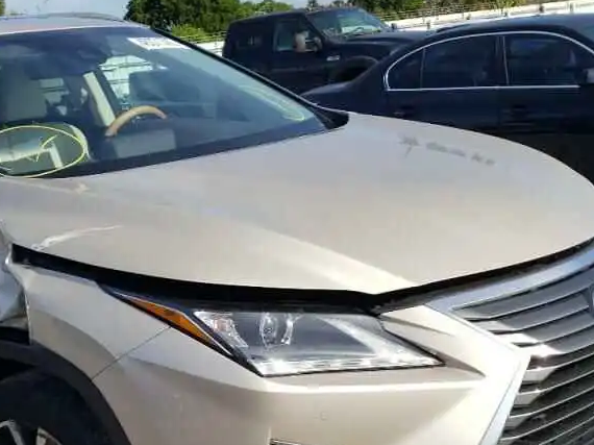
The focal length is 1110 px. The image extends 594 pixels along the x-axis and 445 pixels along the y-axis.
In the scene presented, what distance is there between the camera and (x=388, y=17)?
44.4 m

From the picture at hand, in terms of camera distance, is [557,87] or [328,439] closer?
[328,439]

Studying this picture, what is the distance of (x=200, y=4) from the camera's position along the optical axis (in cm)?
5414

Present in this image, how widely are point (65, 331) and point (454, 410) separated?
0.94 metres

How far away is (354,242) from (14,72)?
63.2 inches

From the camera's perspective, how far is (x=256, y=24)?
17397 mm

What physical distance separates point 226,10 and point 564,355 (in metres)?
52.6

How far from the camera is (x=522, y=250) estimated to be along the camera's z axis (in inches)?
110

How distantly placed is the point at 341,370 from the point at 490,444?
367 mm

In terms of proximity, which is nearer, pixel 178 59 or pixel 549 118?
pixel 178 59

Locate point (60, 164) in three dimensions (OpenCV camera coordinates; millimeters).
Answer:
(-714, -179, 3348)

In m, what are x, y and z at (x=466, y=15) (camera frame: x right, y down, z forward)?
(5.06, -6.24, 35.31)

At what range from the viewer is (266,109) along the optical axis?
411cm

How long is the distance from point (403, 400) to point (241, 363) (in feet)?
1.19

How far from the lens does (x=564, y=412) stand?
267 cm

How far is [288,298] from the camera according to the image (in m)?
2.53

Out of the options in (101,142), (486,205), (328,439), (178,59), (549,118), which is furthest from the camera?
(549,118)

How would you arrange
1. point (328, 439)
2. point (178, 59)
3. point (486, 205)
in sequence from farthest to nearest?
point (178, 59) → point (486, 205) → point (328, 439)

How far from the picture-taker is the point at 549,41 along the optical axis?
28.5ft

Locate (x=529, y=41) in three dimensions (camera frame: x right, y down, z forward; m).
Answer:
(1.73, -1.35, 8.78)

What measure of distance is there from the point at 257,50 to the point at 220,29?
111 feet

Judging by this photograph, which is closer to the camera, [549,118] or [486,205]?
[486,205]

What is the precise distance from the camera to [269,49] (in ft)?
56.2
